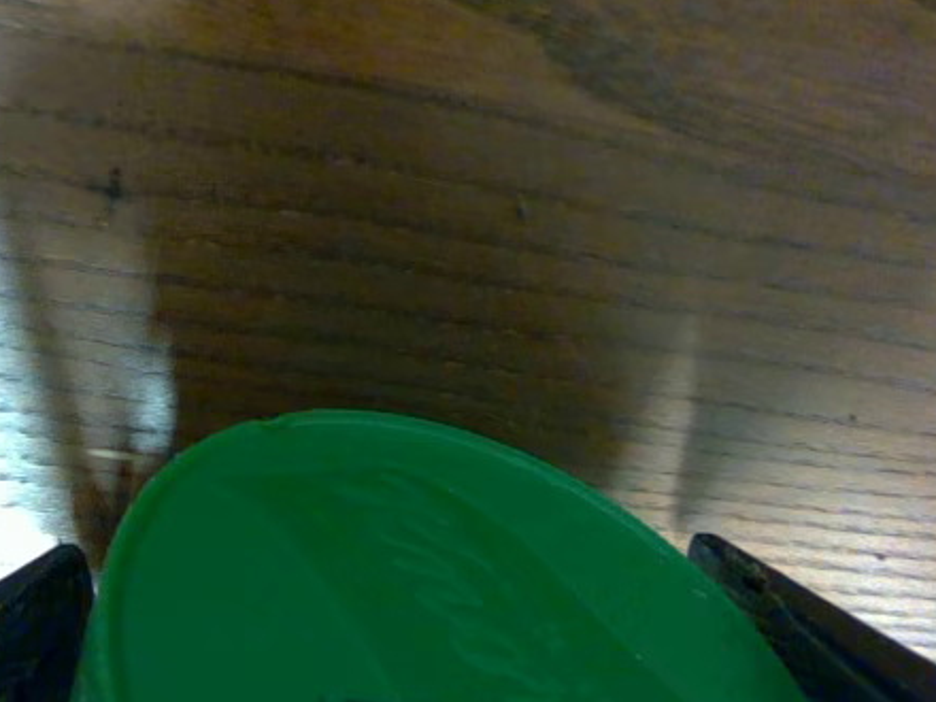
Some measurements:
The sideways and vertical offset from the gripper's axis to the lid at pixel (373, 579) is 0 cm right and 2 cm up.
